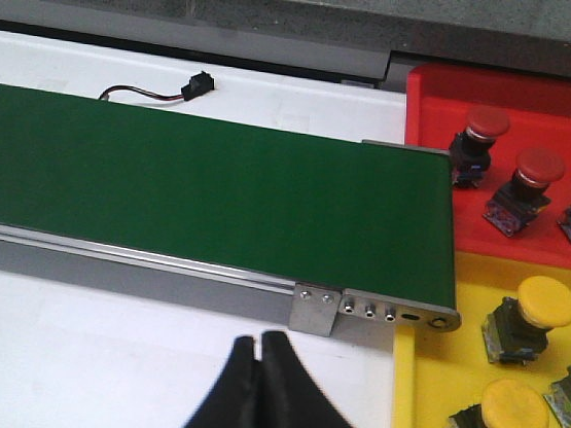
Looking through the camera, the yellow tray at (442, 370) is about 39.0 centimetres away.
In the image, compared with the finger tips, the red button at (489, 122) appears higher.
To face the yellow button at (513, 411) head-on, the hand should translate 14.5 centimetres to the right and 12.8 centimetres down.
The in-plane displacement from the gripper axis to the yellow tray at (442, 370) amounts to 13.8 centimetres to the right and 16.3 centimetres down.
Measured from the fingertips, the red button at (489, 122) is 40.6 centimetres away.
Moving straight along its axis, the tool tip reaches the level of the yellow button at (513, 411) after 14.5 centimetres.
